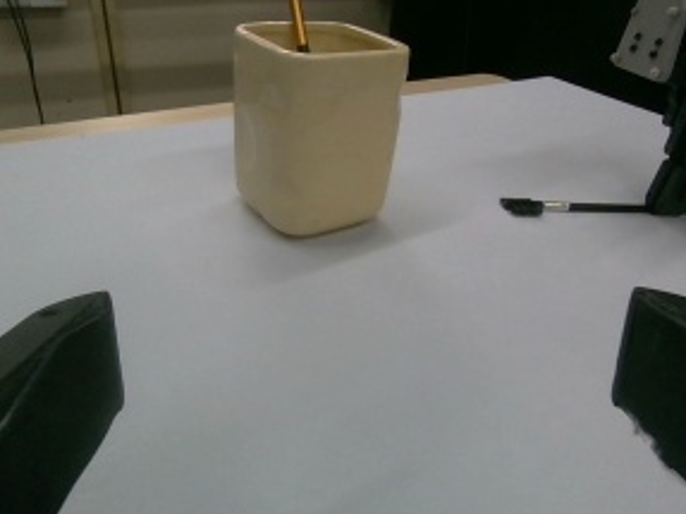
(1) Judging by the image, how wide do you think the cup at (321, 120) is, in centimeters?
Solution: 10 centimeters, roughly.
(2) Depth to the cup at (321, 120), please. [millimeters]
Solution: Maybe 272 millimeters.
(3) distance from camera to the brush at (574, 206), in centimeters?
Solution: Approximately 38 centimeters.
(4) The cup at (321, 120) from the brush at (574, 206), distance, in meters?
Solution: I get 0.22 meters.
